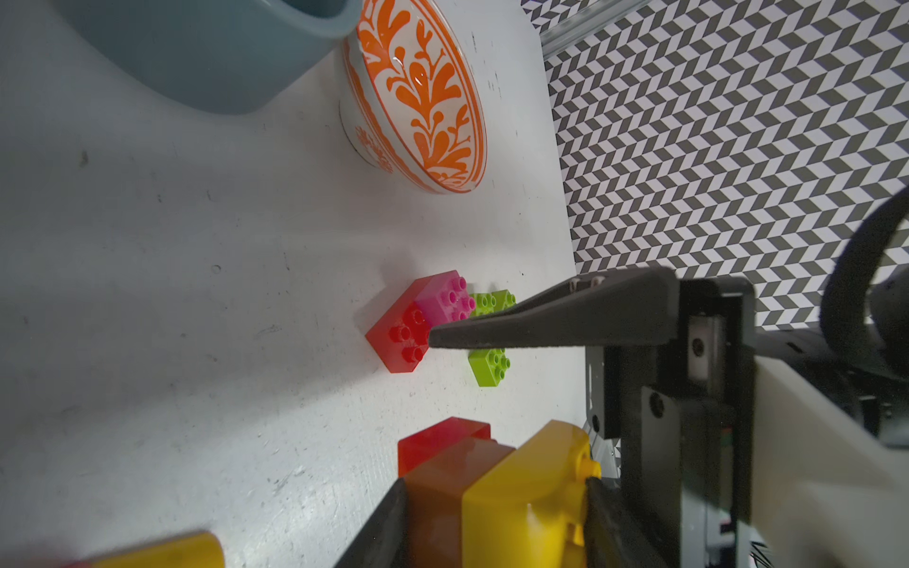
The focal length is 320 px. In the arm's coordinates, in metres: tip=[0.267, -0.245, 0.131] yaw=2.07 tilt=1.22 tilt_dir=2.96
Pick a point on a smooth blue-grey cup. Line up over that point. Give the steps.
Smooth blue-grey cup: at (219, 54)
Going straight down, the gripper lands at: (278, 465)
Offset right in the image ≈ -0.073 m
Offset up in the image ≈ 0.127 m
Image right, in the arm's axes = (cos(yaw), sin(yaw)) = (cos(2.07), sin(2.07)) = (-0.479, 0.878)
Image up, in the arm's axes = (-sin(yaw), cos(yaw)) = (-0.878, -0.479)
Move = offset right × image right + offset up × image up = -0.073 × (-0.479, 0.878) + 0.127 × (-0.878, -0.479) = (-0.077, -0.125) m
Target = tip + move = (0.267, -0.245) + (-0.077, -0.125) = (0.190, -0.370) m
Length of the move = √((-0.077)² + (-0.125)²) = 0.147 m
Lined up already (within 0.02 m)? 0.147 ≥ 0.02, so no
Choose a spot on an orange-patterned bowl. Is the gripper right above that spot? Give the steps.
Orange-patterned bowl: at (412, 113)
Going straight down, the gripper lands at: (278, 465)
Offset right in the image ≈ 0.033 m
Offset up in the image ≈ 0.221 m
Image right, in the arm's axes = (cos(yaw), sin(yaw)) = (cos(2.07), sin(2.07)) = (-0.479, 0.878)
Image up, in the arm's axes = (-sin(yaw), cos(yaw)) = (-0.878, -0.479)
Move = offset right × image right + offset up × image up = 0.033 × (-0.479, 0.878) + 0.221 × (-0.878, -0.479) = (-0.210, -0.077) m
Target = tip + move = (0.267, -0.245) + (-0.210, -0.077) = (0.057, -0.322) m
Length of the move = √((-0.210)² + (-0.077)²) = 0.224 m
Lined up (within 0.02 m)? 0.224 ≥ 0.02, so no
